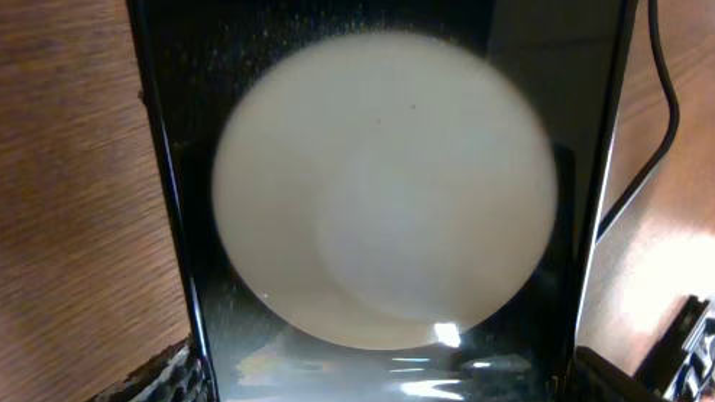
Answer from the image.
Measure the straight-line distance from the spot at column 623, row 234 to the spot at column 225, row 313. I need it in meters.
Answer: Around 0.33 meters
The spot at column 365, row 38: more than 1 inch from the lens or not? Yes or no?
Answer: Yes
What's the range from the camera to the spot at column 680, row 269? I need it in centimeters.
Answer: Around 48 centimeters
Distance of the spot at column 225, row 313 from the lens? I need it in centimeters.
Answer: Around 8 centimeters
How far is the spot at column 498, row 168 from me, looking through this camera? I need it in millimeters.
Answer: Around 72 millimeters
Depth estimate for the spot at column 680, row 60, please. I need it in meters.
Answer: Around 0.31 meters
